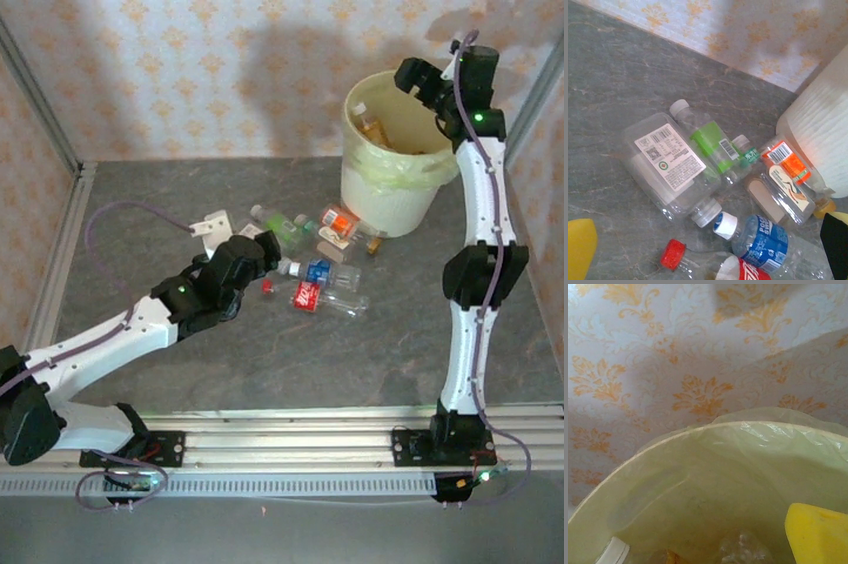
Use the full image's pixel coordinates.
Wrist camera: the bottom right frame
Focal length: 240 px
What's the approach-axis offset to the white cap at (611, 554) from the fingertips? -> 56 millimetres
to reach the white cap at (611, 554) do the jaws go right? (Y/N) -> N
